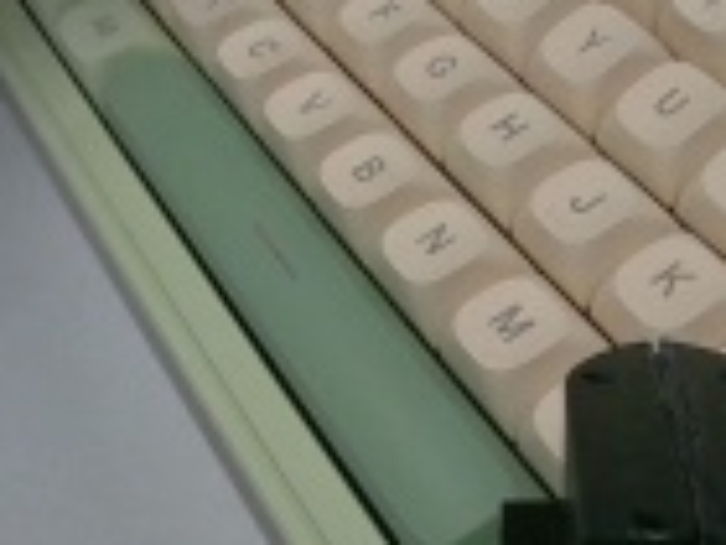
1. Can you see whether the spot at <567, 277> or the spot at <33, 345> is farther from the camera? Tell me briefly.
The spot at <33, 345> is the farther one.
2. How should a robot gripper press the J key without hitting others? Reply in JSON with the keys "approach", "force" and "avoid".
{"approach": "close the fingers and come straight down onto the centre of the key", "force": "light, releasing as soon as the key is pressed", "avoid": "touching the neighbouring H and K keys"}
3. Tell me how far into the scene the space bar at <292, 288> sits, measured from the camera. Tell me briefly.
Around 6.4in.
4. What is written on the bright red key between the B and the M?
That key is cream rather than red, and it has the letter N on it.
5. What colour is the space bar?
The space bar is green.
